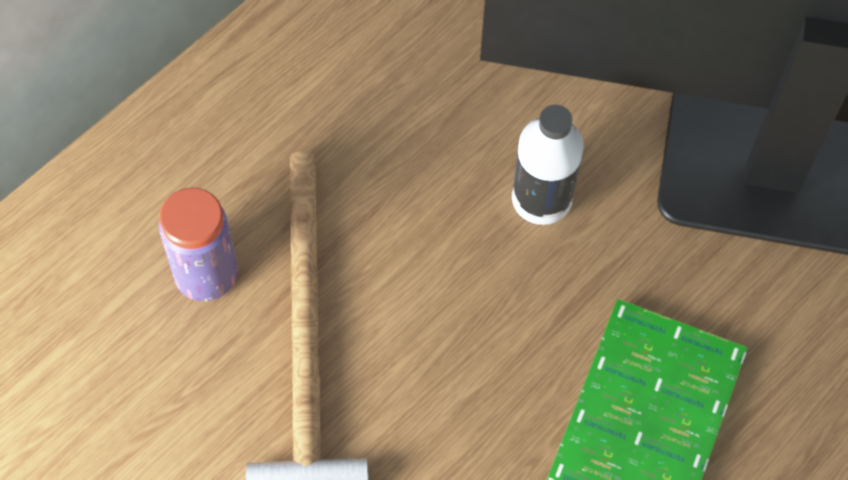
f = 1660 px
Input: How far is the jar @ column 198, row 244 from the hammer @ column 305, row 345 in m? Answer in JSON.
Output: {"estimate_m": 0.15}
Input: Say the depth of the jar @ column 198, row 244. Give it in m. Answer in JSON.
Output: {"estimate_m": 1.50}
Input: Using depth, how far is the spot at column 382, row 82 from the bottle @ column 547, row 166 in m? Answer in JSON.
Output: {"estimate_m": 0.25}
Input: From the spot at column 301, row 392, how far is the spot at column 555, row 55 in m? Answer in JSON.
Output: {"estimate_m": 0.40}
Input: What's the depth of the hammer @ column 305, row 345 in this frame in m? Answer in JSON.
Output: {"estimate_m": 1.57}
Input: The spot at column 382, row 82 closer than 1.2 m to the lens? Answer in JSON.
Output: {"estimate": false}
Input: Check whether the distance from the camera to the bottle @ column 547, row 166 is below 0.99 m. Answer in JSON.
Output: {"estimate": false}
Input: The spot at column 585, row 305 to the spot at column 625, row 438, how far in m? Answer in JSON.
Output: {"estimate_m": 0.14}
